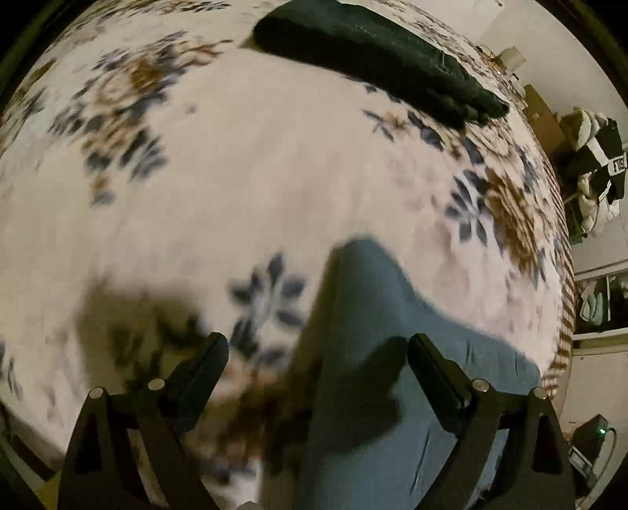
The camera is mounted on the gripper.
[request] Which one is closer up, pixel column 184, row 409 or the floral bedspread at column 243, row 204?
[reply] pixel column 184, row 409
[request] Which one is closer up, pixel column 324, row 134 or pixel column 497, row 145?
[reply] pixel column 324, row 134
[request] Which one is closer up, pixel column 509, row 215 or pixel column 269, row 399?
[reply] pixel column 269, row 399
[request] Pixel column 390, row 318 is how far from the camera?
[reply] approximately 12.9 cm
